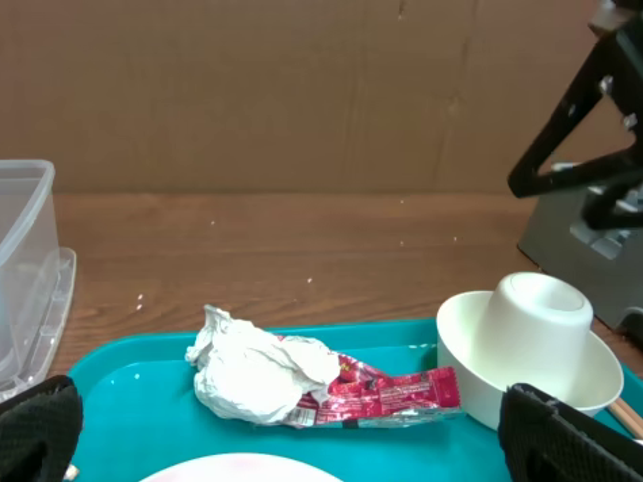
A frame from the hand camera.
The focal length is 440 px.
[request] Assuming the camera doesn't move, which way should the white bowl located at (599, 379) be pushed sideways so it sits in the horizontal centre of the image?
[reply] Left.
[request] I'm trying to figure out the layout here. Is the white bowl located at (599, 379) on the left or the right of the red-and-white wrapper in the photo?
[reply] Right.
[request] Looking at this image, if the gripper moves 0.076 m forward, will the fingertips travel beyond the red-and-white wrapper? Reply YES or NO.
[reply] NO.
